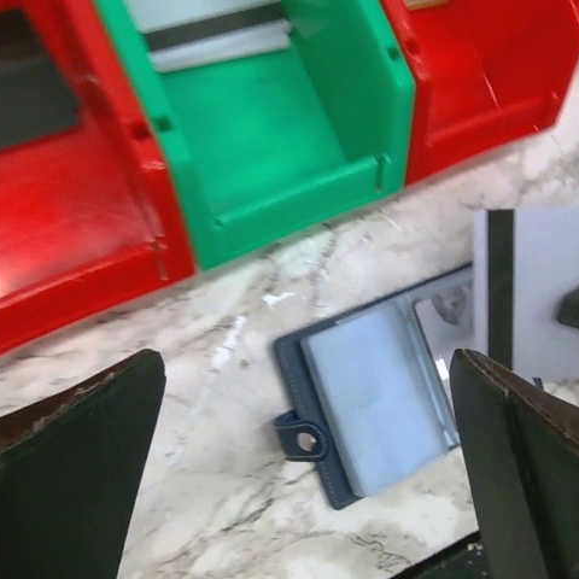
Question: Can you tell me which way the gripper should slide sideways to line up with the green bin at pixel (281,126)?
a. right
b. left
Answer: b. left

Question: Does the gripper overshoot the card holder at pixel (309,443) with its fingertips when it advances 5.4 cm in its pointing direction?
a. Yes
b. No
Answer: a. Yes

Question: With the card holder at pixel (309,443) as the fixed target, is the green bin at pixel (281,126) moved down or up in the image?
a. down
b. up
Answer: a. down

